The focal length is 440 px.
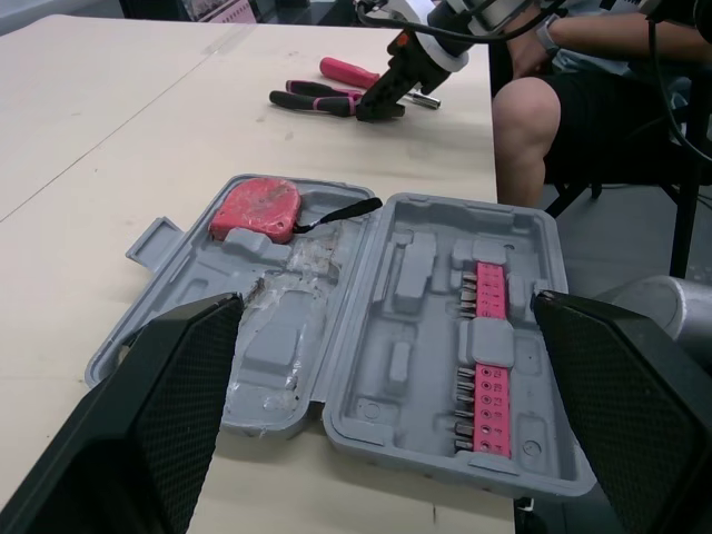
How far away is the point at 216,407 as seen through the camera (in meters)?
0.085

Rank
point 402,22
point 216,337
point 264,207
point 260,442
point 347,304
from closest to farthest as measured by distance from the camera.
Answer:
point 216,337 < point 260,442 < point 347,304 < point 264,207 < point 402,22

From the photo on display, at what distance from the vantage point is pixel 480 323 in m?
0.238

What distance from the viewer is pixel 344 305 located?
0.257 metres

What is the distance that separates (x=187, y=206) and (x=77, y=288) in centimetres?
10.7

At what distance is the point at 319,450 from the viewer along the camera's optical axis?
209 mm

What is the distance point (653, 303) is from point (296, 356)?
0.292 metres

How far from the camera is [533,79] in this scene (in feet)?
2.716

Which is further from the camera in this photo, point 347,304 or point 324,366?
point 347,304

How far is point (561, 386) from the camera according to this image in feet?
0.295

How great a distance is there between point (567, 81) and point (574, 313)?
36.57 inches

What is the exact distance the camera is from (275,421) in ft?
0.693

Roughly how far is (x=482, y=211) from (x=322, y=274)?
0.410 feet

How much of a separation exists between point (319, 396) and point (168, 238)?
0.507 ft

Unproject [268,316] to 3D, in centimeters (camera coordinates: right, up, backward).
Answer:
(-5.1, -2.8, -26.1)

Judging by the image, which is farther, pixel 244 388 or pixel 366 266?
pixel 366 266

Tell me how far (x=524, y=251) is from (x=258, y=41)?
0.581m

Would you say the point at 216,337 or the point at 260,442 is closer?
the point at 216,337

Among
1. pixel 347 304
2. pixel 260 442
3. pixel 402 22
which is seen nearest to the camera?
pixel 260 442

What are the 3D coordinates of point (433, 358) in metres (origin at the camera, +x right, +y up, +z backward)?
(0.043, -0.048, -0.236)

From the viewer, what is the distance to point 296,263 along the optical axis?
0.296 m

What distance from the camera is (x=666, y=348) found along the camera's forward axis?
67mm

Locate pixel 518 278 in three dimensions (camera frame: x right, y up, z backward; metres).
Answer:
(0.102, -0.005, -0.269)
